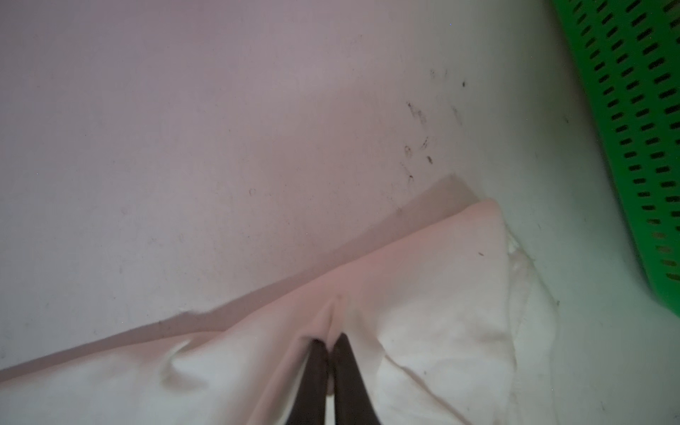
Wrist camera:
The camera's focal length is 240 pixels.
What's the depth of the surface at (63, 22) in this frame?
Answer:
The surface at (63, 22) sits about 6.1 inches away.
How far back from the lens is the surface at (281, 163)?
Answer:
That's 5.8 inches.
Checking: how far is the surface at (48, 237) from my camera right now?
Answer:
Roughly 5.5 inches.
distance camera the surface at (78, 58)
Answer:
I'd say 6.0 inches.
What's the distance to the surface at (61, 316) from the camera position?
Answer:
Maybe 5.3 inches.
